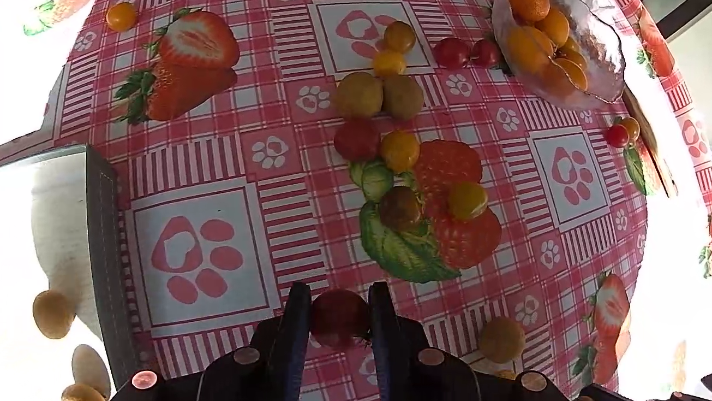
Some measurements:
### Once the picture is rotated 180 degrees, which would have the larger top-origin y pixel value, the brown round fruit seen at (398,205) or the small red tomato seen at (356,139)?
the small red tomato

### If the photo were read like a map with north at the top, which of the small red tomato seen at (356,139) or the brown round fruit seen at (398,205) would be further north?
the small red tomato

